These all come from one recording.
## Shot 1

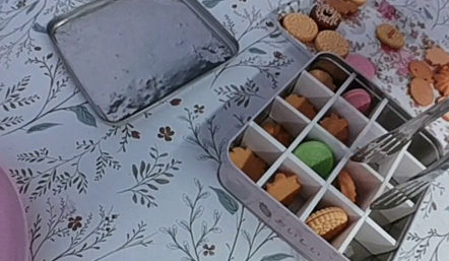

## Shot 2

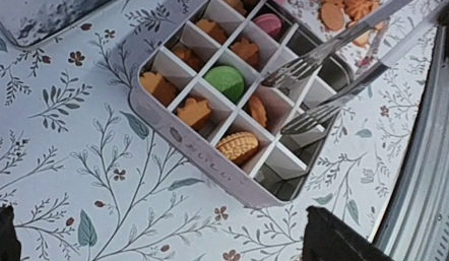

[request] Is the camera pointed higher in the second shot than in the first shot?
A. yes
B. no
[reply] B. no
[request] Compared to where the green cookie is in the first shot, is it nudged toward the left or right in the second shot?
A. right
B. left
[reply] B. left
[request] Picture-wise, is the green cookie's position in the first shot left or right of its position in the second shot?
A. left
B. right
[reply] B. right
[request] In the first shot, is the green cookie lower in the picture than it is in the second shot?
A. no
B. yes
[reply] B. yes
